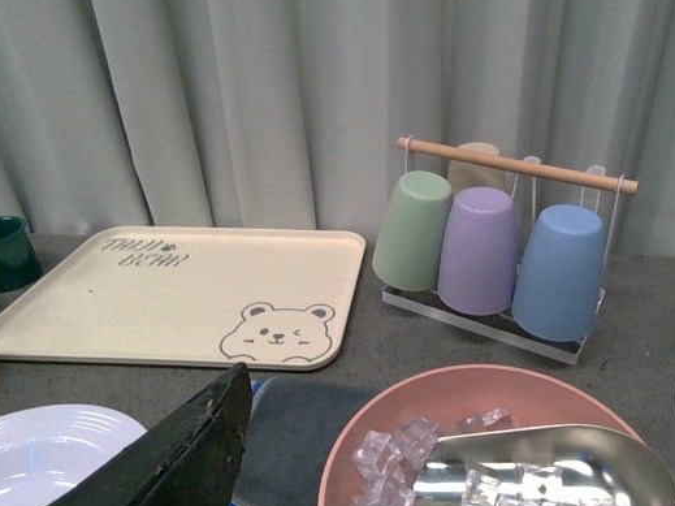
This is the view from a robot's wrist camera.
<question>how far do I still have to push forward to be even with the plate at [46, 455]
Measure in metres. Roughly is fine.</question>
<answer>0.20</answer>
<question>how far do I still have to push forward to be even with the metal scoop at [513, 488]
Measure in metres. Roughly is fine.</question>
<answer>0.12</answer>
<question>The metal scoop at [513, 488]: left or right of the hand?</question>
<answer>right</answer>
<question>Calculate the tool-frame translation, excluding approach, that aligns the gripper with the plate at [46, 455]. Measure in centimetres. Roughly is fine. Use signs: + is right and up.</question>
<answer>-30, -27</answer>
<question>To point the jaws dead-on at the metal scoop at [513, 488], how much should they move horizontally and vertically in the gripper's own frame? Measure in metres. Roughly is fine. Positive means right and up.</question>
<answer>0.05, -0.20</answer>
